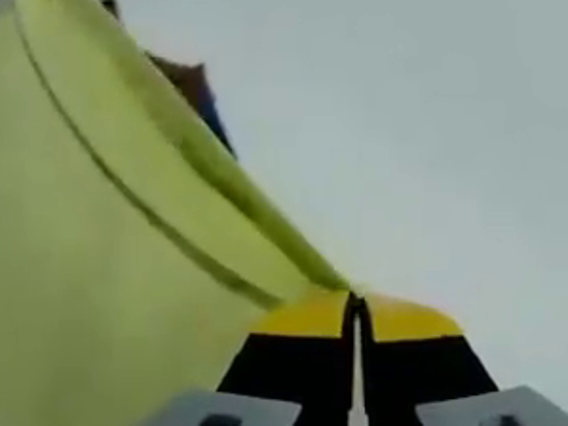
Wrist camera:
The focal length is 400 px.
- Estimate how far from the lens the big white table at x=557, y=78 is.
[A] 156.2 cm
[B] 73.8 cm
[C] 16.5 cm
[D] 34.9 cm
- [C]
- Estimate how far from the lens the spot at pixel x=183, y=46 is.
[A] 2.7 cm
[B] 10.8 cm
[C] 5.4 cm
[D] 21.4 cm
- [D]
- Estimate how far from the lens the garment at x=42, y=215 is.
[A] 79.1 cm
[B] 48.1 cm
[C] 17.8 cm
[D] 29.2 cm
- [C]
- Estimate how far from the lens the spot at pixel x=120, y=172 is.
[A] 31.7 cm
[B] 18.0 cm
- [B]
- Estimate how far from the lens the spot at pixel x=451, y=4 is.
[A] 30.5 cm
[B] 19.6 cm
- [B]
